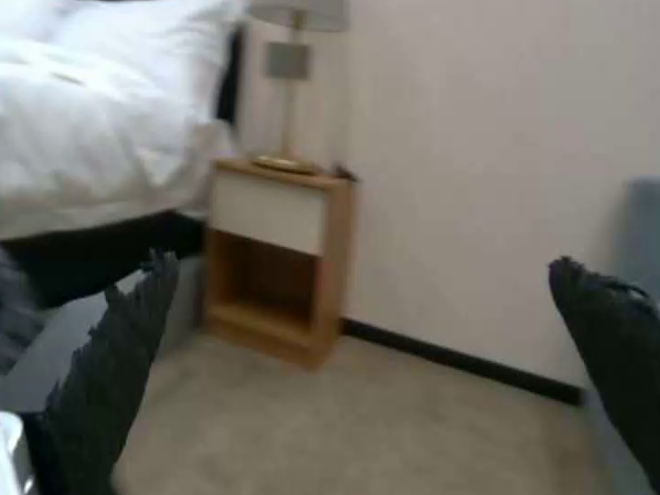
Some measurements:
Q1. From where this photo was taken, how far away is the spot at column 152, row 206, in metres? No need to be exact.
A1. 1.1

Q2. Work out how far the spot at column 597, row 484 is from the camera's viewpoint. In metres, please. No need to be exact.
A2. 1.1

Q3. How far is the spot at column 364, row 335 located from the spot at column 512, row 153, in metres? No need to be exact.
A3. 0.7

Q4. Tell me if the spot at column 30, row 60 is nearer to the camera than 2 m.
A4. Yes

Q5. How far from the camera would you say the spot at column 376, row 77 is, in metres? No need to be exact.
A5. 1.6

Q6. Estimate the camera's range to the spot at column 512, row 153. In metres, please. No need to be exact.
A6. 1.4

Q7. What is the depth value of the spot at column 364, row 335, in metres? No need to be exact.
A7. 1.6

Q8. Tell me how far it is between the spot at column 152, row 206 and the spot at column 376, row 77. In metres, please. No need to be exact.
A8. 0.8

